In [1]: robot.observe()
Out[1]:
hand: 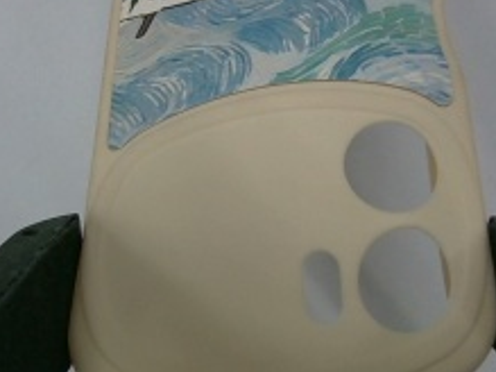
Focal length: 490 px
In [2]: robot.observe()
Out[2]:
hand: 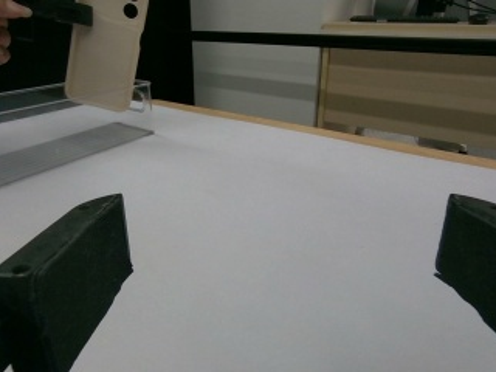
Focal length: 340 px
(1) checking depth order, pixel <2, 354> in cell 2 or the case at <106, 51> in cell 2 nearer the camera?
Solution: pixel <2, 354> in cell 2
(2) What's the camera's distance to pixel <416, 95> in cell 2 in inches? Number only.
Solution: 52.1
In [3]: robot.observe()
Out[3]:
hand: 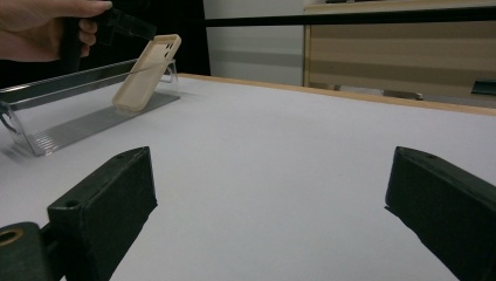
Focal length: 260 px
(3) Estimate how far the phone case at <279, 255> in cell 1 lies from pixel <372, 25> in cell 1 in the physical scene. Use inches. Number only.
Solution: 1.8
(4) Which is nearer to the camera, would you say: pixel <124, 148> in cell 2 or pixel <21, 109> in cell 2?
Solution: pixel <21, 109> in cell 2
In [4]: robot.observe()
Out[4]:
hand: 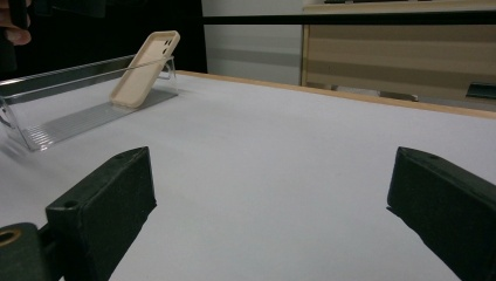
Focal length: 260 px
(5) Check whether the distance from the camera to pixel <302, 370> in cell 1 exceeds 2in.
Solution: yes
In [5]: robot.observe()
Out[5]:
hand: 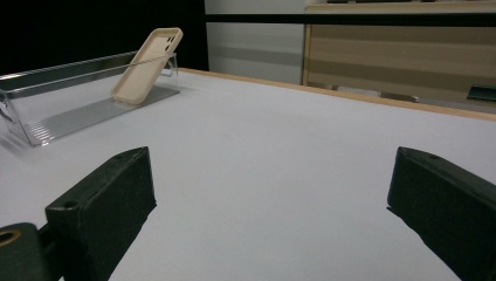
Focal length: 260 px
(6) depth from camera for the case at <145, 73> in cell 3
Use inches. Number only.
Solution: 16.8
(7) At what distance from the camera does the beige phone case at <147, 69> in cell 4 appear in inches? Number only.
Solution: 16.9
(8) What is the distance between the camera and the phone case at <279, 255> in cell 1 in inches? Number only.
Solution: 3.2
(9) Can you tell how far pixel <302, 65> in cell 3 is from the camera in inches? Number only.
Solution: 59.8
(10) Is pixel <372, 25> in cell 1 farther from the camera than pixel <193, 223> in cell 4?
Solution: no
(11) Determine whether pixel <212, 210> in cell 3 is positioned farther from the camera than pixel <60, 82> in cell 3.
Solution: no
